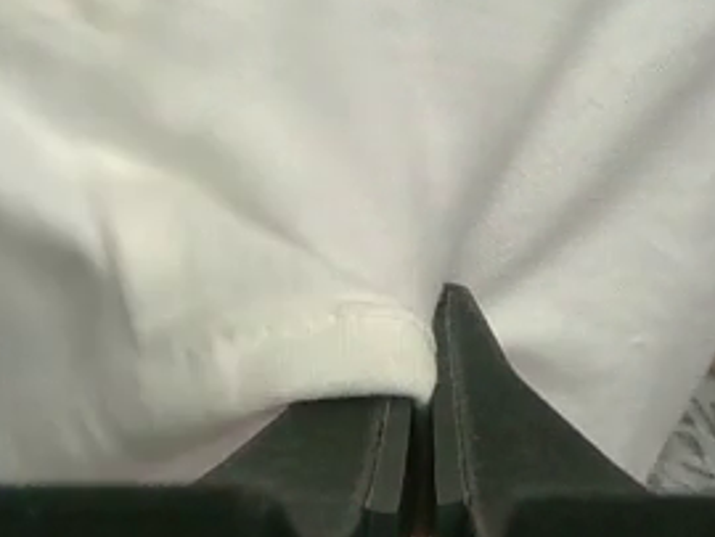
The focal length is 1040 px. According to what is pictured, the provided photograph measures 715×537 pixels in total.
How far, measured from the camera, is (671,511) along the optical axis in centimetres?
3.4

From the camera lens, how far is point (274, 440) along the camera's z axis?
0.092 meters

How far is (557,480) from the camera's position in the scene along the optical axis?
0.264ft

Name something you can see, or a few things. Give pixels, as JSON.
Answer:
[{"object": "white cloth", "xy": [382, 88]}]

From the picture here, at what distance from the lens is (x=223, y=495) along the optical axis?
0.118ft

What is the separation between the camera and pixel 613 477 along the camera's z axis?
0.081m

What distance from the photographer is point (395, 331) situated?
0.369 feet

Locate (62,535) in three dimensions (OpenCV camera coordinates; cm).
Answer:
(-0.9, 0.8, 3.5)

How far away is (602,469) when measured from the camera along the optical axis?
3.26 inches

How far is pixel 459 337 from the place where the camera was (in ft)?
0.393
